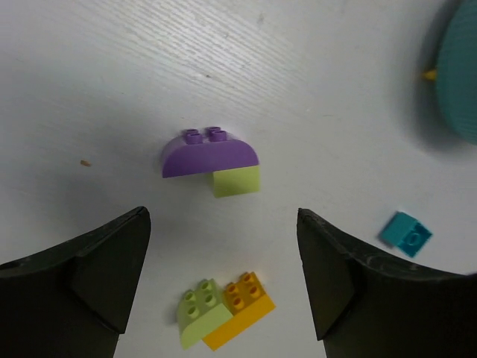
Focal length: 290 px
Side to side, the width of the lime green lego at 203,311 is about 43 millimeters.
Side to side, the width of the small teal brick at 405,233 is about 39 millimeters.
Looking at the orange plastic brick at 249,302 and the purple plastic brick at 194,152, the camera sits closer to the purple plastic brick.
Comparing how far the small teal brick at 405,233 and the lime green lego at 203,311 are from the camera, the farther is the small teal brick.
